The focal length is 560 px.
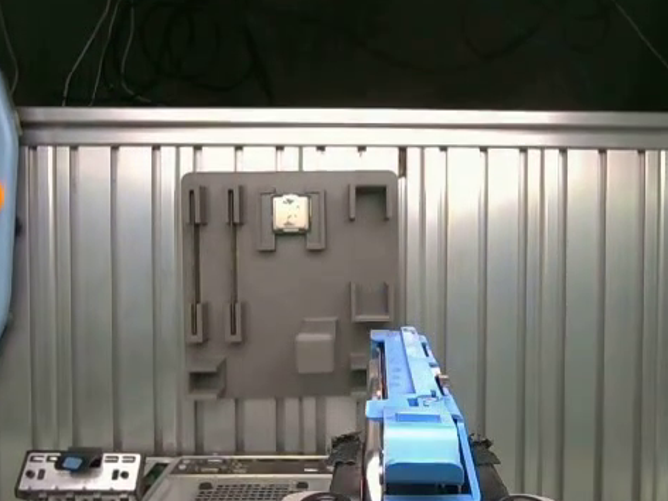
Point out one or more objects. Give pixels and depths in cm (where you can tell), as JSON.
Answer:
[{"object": "disk", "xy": [409, 398], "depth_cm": 15.5}, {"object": "grey fixture plate", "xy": [289, 329]}, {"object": "ribbed metal table", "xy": [593, 329], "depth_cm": 54.3}]

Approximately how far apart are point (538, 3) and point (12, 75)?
131.2 centimetres

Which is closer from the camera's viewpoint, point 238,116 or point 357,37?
point 238,116

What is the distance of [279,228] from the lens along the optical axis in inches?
20.85

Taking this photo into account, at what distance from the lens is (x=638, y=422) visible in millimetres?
544

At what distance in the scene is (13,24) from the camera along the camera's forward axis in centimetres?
140.8

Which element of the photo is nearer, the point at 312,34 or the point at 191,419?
the point at 191,419

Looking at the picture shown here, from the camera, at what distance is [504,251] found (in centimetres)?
54.4

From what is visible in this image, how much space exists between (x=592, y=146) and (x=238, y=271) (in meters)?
0.368

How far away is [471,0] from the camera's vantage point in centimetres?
135.5

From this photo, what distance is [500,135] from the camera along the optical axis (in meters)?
0.541

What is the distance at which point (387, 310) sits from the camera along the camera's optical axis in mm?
515

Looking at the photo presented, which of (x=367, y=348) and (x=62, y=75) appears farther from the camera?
(x=62, y=75)

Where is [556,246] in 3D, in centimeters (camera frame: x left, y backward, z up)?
(-22.1, -54.3, 0.4)

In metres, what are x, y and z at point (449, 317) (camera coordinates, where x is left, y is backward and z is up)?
(-0.114, -0.547, -0.066)

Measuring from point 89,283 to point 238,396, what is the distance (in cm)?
18.1

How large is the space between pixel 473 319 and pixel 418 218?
0.113m

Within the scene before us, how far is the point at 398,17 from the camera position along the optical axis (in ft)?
4.464
